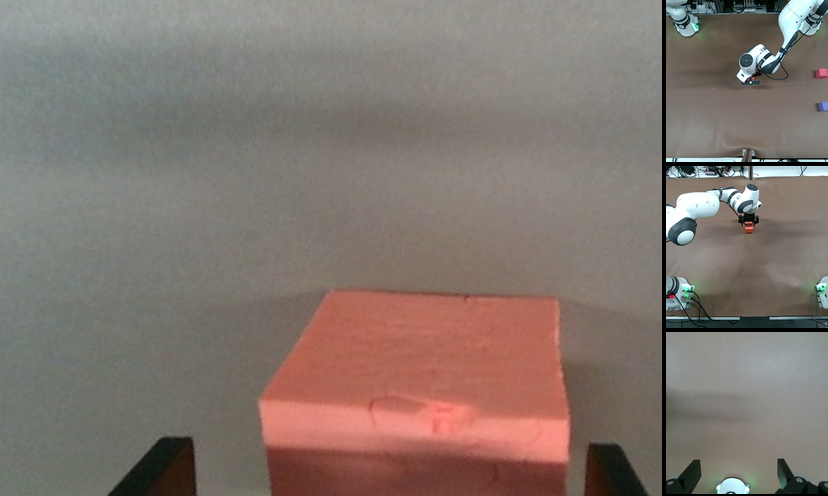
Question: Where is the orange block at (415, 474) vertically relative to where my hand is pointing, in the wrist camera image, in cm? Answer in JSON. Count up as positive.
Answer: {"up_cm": 1.9}

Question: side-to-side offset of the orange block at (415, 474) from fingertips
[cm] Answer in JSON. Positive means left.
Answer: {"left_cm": -0.7}

